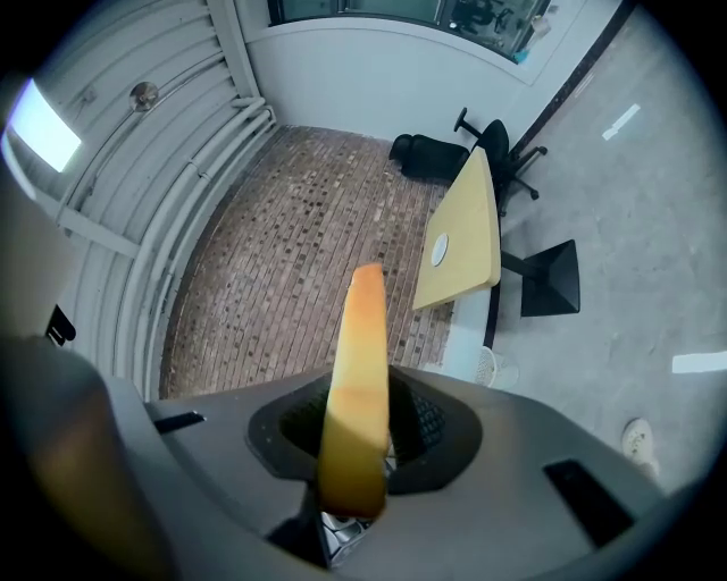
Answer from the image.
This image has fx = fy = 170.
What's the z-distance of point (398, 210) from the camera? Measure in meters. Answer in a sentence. Point (398, 210) has a depth from the camera of 1.322 meters.
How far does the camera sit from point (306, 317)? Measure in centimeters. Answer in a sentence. The estimated depth of point (306, 317) from the camera is 110.7 centimeters.
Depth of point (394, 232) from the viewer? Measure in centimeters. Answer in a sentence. The distance between the lens and point (394, 232) is 127.7 centimeters.
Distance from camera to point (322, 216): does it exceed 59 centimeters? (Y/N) Y
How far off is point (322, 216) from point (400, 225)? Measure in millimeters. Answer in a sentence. The distance separating point (400, 225) and point (322, 216) is roughly 620 millimeters.
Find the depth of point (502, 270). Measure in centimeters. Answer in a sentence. The z-distance from the camera to point (502, 270) is 117.6 centimeters.
